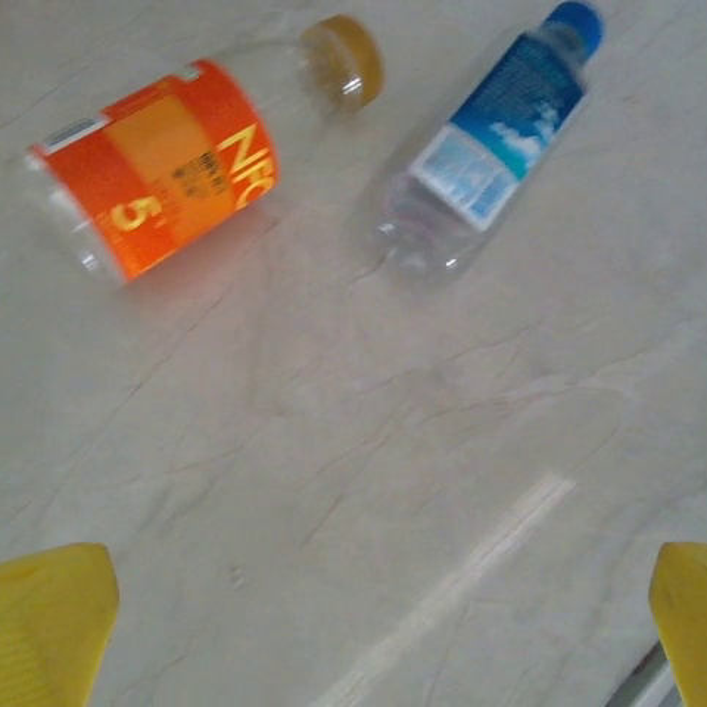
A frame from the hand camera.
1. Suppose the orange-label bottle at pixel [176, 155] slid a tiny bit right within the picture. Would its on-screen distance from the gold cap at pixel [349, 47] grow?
No.
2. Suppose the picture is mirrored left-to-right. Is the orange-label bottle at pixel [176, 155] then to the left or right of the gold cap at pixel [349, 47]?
Right.
